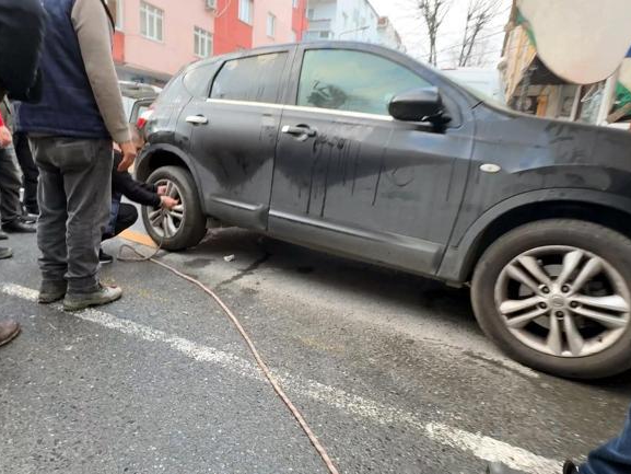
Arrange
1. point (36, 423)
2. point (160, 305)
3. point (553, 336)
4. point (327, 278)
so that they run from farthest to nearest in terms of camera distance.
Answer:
point (327, 278), point (160, 305), point (553, 336), point (36, 423)

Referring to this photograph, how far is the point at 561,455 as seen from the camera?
1653mm

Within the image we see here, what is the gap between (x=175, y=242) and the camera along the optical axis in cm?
347

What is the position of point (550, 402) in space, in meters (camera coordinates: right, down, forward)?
(1.08, 0.76, 1.99)

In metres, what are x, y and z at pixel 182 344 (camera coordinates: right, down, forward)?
(-0.70, 0.56, 2.16)

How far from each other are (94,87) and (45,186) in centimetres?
69

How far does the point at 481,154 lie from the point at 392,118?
1.84ft

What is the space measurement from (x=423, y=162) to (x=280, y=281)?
1364mm

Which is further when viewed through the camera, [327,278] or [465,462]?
[327,278]

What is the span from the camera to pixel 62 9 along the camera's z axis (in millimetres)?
2035

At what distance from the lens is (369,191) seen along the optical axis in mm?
2596

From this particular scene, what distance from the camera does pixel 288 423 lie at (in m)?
1.67

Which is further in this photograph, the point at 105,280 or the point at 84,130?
the point at 105,280

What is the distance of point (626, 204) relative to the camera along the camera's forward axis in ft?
6.58

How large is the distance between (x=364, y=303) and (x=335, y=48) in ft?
5.72

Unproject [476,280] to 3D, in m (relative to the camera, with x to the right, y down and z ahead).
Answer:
(0.87, 0.24, 2.34)

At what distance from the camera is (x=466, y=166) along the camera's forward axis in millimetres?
2320

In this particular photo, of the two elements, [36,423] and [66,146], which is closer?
[36,423]

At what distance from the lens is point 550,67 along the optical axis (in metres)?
3.02

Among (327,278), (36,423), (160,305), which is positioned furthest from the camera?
(327,278)

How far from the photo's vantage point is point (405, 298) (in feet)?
9.99

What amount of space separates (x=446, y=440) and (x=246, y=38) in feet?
94.9

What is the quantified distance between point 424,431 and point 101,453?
1.22m
